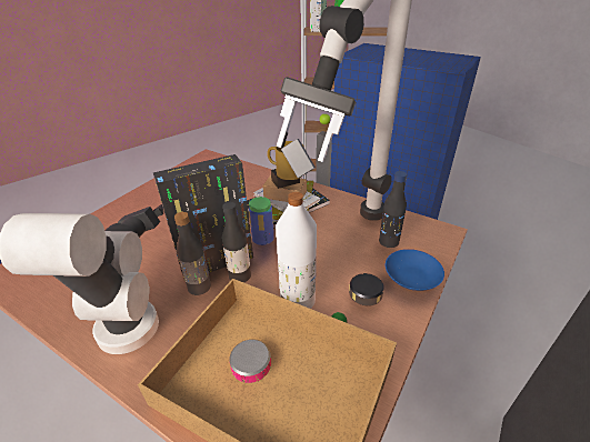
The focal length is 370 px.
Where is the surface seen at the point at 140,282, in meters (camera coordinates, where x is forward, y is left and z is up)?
(0.809, 0.334, -0.133)

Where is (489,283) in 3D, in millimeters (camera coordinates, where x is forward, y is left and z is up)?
(2107, -1111, -358)

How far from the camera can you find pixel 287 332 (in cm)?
85.5

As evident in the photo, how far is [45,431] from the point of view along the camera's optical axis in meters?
1.525

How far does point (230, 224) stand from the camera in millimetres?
882

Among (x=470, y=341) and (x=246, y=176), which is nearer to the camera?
(x=246, y=176)

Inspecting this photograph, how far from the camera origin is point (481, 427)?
1.493 metres

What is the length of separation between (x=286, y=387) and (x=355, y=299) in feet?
0.899

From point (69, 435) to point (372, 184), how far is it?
1550mm

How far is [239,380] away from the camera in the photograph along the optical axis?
0.758 meters

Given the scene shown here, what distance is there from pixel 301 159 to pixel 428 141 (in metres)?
1.076

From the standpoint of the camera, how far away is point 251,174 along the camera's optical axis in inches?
56.51

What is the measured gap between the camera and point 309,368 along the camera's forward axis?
30.81 inches

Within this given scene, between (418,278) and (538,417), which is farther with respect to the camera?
(538,417)

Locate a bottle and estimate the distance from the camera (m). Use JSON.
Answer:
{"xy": [297, 252], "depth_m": 0.783}

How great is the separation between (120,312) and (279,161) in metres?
0.600

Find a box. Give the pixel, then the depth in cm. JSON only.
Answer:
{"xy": [206, 202], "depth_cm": 89.3}

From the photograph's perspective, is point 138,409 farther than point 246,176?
No

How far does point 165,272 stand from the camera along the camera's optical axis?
1.023 m

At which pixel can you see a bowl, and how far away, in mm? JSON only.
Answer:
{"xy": [415, 270], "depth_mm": 1003}
